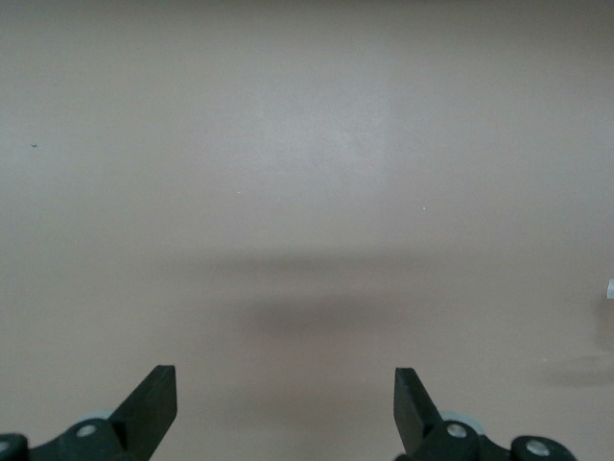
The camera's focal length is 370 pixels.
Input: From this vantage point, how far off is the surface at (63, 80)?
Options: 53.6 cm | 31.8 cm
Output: 53.6 cm
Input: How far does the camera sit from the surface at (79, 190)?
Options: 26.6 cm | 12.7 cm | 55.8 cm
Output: 55.8 cm
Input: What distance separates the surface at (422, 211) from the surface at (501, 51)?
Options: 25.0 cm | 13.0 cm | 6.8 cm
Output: 25.0 cm
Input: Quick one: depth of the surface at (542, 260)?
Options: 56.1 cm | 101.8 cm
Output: 56.1 cm
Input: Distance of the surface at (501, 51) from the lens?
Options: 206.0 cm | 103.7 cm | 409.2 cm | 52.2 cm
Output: 52.2 cm
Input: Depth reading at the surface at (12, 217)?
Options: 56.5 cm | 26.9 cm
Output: 56.5 cm
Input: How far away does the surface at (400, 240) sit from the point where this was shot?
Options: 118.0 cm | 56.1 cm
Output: 56.1 cm
